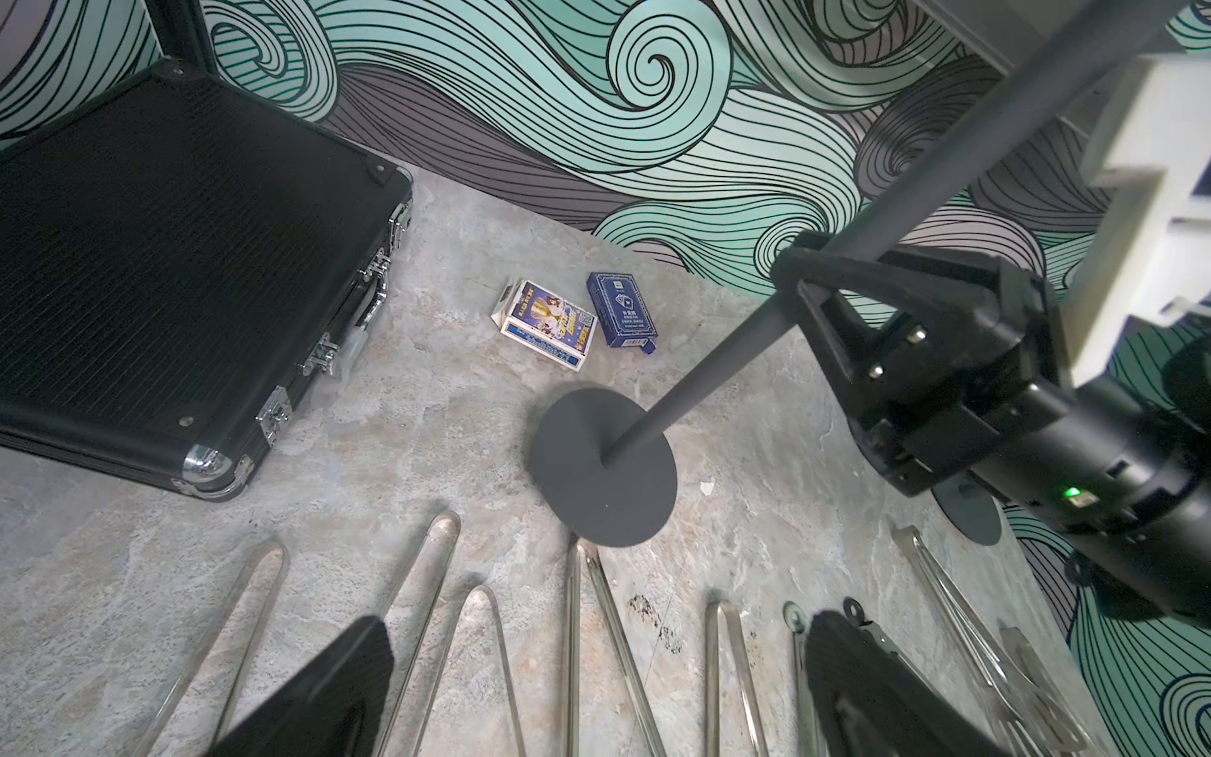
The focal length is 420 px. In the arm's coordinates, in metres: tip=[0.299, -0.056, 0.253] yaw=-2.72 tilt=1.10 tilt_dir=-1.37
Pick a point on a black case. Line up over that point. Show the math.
Black case: pixel (163, 275)
Where the gripper would land: (450, 668)
Error right in the image ≈ -0.232 m
Error up in the image ≈ 0.204 m
Image right, in the arm's axes = (cos(yaw), sin(yaw)) = (cos(-2.72), sin(-2.72)) = (-0.912, -0.409)
Image up, in the arm's axes = (-sin(yaw), cos(yaw)) = (0.409, -0.912)
Move = error right × image right + error up × image up = -0.232 × (-0.912, -0.409) + 0.204 × (0.409, -0.912) = (0.295, -0.091) m
Target = tip + move = (0.299, -0.056) + (0.295, -0.091) = (0.594, -0.147) m
Length of the move = √(0.295² + (-0.091)²) = 0.309 m
Lined up before moving (within 0.02 m)? 0.309 ≥ 0.02, so no
